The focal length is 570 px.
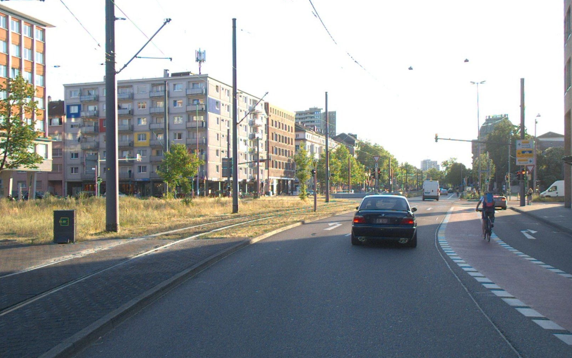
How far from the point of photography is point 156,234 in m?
20.0

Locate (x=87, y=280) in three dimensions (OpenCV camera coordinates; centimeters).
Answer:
(-338, 165, 971)

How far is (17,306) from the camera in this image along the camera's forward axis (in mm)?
7613

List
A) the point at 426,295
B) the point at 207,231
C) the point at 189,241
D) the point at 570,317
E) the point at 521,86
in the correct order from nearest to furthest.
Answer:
the point at 570,317 → the point at 426,295 → the point at 189,241 → the point at 207,231 → the point at 521,86

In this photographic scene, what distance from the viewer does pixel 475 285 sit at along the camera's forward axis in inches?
379

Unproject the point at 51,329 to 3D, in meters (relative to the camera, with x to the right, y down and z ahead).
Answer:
(-2.46, 1.50, 5.99)

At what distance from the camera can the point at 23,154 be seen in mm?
62447

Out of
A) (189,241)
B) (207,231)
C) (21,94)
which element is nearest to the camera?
(189,241)

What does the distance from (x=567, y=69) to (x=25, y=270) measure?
137 feet

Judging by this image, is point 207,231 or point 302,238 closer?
point 302,238

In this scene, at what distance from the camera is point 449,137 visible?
184 ft

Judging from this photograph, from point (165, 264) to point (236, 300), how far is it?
11.8ft

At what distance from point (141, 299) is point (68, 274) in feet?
11.5

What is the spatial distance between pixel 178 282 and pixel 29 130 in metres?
59.8

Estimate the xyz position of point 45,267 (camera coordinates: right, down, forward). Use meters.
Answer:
(-4.88, 1.71, 11.58)

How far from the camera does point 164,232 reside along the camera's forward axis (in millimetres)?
20822

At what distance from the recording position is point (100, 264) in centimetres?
1192

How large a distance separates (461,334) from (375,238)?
8.63 metres

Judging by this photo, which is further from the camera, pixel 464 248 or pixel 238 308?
pixel 464 248

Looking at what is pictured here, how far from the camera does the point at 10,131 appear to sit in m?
61.0

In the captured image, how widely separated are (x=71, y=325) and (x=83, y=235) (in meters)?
11.5

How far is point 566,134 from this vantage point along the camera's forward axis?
44.6 m

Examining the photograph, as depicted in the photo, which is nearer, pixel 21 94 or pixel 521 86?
pixel 521 86
